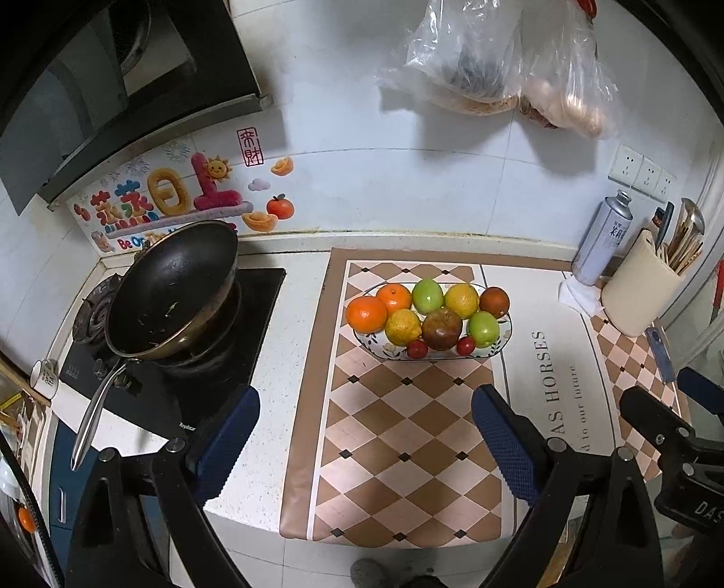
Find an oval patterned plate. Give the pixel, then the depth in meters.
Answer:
(506, 334), 0.426 meters

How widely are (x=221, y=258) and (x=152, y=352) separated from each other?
224mm

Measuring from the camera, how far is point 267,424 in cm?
38.1

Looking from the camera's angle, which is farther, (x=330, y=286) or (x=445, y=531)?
(x=330, y=286)

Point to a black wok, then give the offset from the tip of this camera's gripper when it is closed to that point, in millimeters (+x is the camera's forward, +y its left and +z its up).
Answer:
(174, 290), offset (349, 394, 70)

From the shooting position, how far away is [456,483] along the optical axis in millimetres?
311

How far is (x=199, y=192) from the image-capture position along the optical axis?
1.642ft

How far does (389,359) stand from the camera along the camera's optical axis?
43.9 centimetres

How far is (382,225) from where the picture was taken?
1.853 ft

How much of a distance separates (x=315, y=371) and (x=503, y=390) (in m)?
0.31

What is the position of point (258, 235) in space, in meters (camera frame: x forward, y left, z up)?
(0.600, 0.248, 0.166)

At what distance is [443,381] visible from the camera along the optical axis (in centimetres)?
41.1

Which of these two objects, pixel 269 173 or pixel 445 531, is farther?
pixel 269 173

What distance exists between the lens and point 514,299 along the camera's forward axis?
1.639 feet

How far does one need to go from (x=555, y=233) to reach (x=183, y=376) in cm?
84.4

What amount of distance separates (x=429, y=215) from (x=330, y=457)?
1.560 ft

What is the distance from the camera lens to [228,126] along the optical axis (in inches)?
15.15

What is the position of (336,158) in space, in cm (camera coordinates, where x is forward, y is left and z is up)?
(44.7, 5.0, 26.8)

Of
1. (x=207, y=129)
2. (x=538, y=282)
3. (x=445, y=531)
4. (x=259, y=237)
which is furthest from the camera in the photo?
(x=259, y=237)
